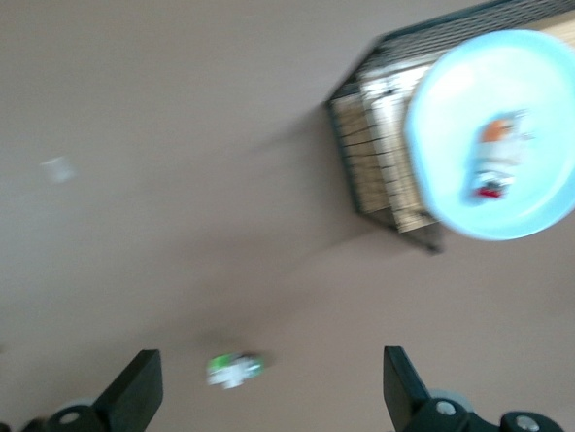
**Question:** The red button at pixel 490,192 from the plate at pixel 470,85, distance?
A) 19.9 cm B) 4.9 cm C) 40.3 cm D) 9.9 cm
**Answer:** D

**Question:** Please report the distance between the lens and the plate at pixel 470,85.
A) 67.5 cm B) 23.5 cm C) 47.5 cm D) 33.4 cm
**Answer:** D

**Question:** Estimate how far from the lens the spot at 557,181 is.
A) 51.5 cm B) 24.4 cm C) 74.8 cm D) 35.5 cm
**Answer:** D

